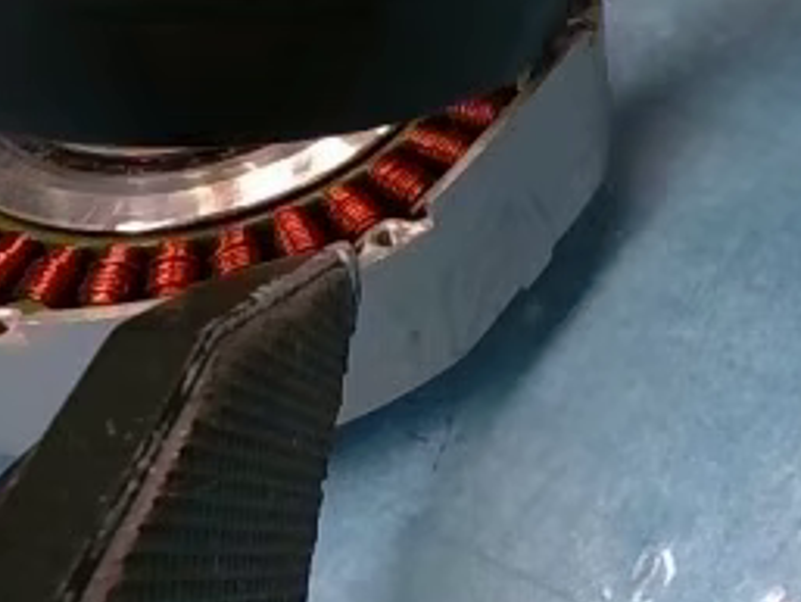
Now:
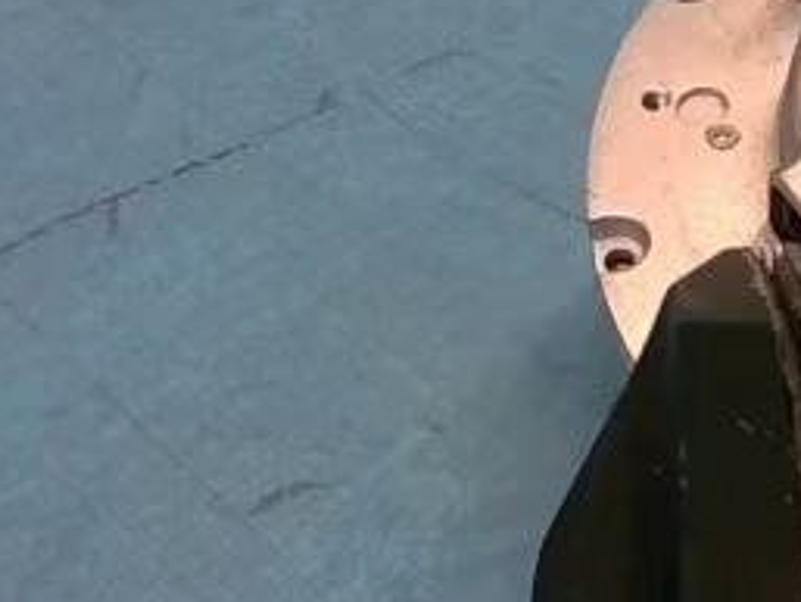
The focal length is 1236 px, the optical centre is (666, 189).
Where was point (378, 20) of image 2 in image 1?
out of view
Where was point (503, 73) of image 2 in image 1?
out of view
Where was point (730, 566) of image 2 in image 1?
on the gripper
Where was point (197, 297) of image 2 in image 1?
out of view
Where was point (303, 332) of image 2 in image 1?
out of view
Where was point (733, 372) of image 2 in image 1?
on the gripper
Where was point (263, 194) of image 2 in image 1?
out of view
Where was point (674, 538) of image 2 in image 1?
on the gripper
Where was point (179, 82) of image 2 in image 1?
out of view
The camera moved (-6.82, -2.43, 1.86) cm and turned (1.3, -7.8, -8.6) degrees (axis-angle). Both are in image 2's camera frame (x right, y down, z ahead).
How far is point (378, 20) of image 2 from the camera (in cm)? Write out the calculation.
In image 1: out of view, so can't triangulate
Depth: about 19.4 cm
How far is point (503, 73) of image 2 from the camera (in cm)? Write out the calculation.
In image 1: out of view, so can't triangulate
Depth: about 18.4 cm
